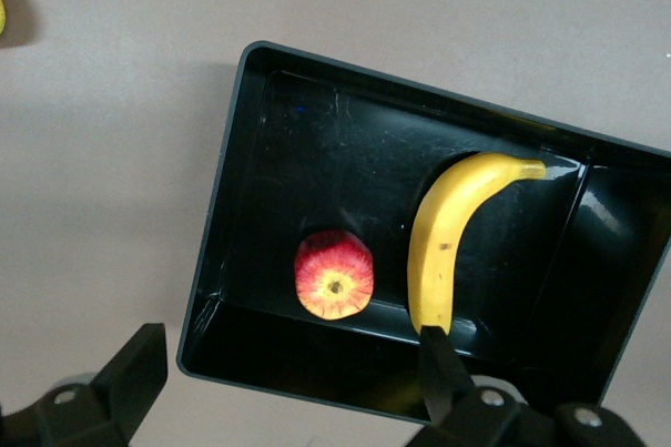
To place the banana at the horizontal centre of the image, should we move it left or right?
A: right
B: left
B
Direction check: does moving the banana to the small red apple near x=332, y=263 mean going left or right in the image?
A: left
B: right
A
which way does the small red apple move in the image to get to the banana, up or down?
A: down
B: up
B
